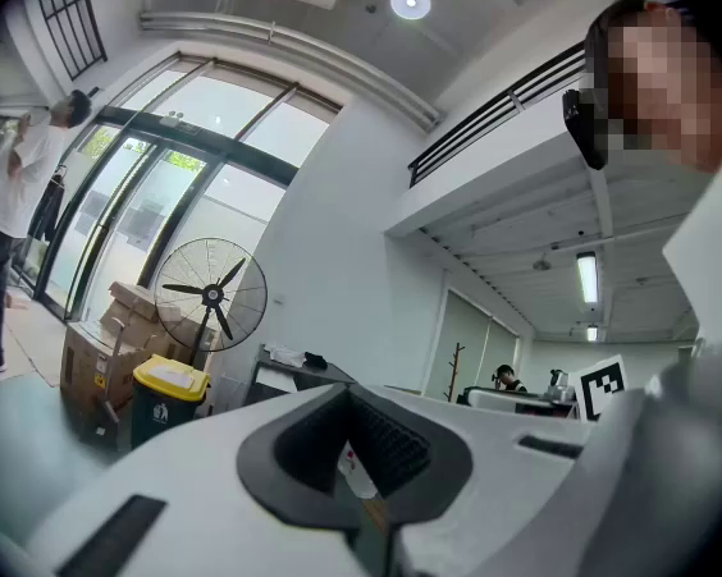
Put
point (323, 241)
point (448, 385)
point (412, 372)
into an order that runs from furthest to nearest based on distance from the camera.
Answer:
1. point (448, 385)
2. point (412, 372)
3. point (323, 241)

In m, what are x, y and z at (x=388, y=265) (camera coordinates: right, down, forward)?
(0.323, -0.271, 2.244)

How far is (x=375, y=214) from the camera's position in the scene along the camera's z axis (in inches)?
88.57

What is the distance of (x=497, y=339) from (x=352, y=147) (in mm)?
4385

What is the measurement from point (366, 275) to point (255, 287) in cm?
114.9

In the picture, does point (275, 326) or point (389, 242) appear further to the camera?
point (389, 242)

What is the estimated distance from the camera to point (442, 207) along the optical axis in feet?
5.578

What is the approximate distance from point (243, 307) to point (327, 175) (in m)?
1.697

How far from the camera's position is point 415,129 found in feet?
9.786

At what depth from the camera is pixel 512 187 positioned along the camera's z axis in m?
1.467

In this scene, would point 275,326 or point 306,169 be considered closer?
point 275,326

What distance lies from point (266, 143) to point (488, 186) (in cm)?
258.7

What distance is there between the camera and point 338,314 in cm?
189.1

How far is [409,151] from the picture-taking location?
2.764 meters

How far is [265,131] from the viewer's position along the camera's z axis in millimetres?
2033

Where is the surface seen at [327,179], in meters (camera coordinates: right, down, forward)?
(-0.374, -1.249, 2.016)

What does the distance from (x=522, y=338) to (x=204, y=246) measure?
621.3 centimetres

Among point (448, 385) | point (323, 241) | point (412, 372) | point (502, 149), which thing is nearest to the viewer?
point (502, 149)

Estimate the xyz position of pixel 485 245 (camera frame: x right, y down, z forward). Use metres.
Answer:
(1.661, -0.578, 2.318)

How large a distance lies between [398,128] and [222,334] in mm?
3861

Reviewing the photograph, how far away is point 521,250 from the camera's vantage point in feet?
6.953

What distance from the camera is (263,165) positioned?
193.2 cm
